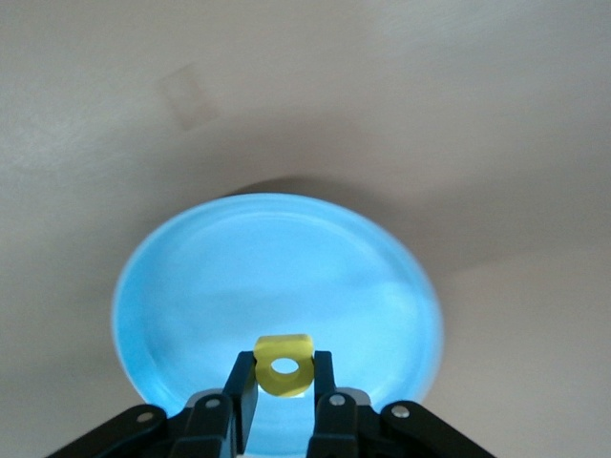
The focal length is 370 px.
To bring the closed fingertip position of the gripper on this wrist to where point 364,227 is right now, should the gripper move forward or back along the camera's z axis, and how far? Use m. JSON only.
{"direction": "forward", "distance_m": 0.033}

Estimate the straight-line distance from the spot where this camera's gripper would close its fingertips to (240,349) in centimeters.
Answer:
9.1

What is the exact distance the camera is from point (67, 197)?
217mm

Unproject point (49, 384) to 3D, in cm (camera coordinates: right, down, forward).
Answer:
(-19.1, 11.1, 27.1)

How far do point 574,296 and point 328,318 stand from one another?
6.13 inches

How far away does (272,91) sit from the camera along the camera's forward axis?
7.55 inches

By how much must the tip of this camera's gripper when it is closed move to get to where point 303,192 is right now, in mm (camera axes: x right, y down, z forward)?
(7, -86, 47)

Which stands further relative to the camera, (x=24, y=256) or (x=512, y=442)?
(x=512, y=442)

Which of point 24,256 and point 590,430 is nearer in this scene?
point 24,256

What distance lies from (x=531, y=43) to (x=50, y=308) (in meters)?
0.324

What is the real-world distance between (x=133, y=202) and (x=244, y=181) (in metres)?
0.068

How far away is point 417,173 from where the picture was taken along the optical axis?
0.205m

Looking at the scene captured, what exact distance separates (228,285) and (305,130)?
0.104 m

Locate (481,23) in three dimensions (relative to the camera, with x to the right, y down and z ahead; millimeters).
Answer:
(84, -102, 178)

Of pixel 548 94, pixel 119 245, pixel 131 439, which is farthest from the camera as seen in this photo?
pixel 119 245

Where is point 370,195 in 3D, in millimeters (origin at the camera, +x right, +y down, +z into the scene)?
(35, -22, 211)

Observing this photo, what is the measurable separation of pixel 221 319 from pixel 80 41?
0.172 meters

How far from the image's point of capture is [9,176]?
213 mm

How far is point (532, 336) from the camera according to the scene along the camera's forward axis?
24.4 cm

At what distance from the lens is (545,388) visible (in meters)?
0.260

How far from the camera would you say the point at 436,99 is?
19.1 cm

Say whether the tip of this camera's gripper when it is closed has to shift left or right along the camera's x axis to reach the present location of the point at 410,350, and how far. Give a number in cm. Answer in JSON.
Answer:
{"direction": "right", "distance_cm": 7.6}

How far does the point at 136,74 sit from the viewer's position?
19.1 cm

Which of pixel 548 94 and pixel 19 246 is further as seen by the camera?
pixel 19 246

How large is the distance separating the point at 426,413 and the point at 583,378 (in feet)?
0.721

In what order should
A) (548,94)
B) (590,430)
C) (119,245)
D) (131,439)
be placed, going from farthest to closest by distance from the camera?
(590,430)
(119,245)
(548,94)
(131,439)

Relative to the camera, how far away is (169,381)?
0.248m
